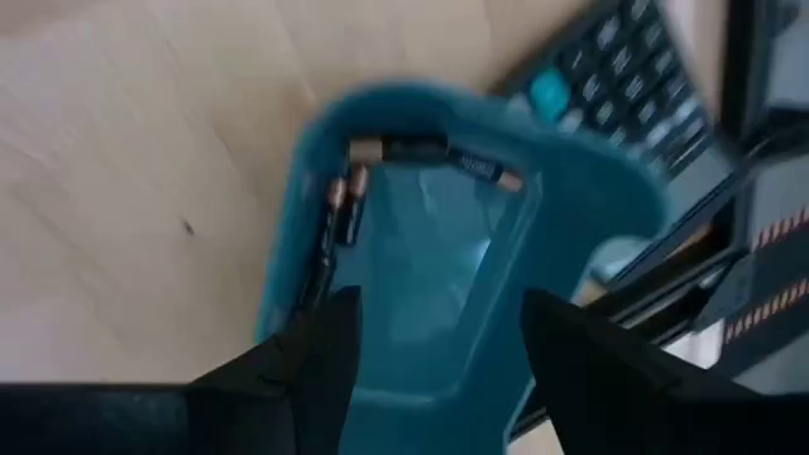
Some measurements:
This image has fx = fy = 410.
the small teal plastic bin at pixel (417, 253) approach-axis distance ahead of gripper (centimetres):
11.3
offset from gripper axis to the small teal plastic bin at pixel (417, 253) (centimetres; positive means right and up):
(-0.5, -3.6)
